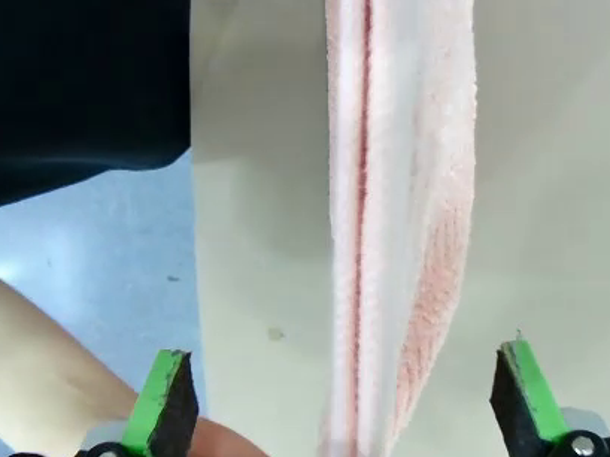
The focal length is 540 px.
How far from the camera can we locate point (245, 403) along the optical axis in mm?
654

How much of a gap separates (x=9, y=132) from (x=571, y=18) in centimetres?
49.5

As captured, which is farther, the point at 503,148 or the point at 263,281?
the point at 263,281

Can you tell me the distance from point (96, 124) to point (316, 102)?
217 mm

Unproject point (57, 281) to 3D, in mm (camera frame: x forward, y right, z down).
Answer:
(2056, -1015, 220)

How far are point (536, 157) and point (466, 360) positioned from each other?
21.9 centimetres

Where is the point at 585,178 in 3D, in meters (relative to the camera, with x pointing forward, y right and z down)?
(0.443, 0.253, -0.044)

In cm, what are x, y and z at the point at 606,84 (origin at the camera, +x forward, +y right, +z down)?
(41.5, 26.5, -12.7)

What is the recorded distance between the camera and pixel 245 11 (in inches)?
20.77

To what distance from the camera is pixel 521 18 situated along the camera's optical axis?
0.430 metres

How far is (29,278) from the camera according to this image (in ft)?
7.006

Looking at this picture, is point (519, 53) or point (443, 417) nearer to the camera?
point (519, 53)

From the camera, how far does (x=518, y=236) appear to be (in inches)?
18.91

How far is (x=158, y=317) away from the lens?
187.7 cm

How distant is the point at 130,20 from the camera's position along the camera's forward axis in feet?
1.596

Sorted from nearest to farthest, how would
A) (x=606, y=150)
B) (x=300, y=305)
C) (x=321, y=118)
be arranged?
(x=606, y=150)
(x=321, y=118)
(x=300, y=305)

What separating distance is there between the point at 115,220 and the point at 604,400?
168.9 cm

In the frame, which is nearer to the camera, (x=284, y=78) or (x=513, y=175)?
(x=513, y=175)

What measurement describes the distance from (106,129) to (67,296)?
5.797 ft

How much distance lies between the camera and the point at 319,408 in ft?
2.015

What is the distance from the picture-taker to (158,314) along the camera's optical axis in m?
1.874

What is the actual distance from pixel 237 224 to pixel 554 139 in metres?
0.339

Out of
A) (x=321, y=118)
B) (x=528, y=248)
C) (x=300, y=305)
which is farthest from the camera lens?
(x=300, y=305)
